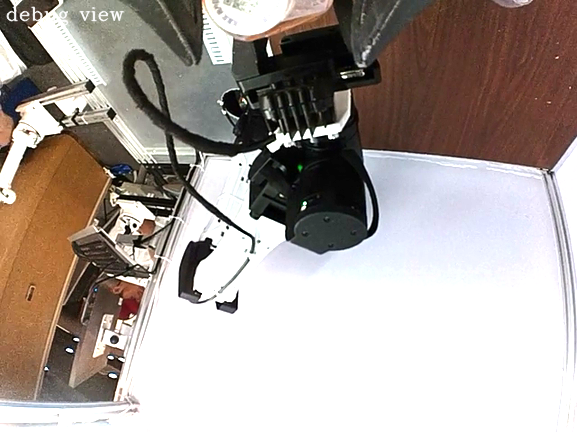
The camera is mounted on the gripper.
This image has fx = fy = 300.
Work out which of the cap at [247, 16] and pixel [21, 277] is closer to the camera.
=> the cap at [247, 16]
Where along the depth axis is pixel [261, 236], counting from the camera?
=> 0.354 metres
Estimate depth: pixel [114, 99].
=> 0.705 metres
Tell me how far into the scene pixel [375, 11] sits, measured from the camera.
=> 0.069 metres
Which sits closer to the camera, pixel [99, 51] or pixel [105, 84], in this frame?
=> pixel [99, 51]
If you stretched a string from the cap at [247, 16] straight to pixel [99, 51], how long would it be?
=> 0.691 metres
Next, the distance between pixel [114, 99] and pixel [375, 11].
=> 0.830 metres
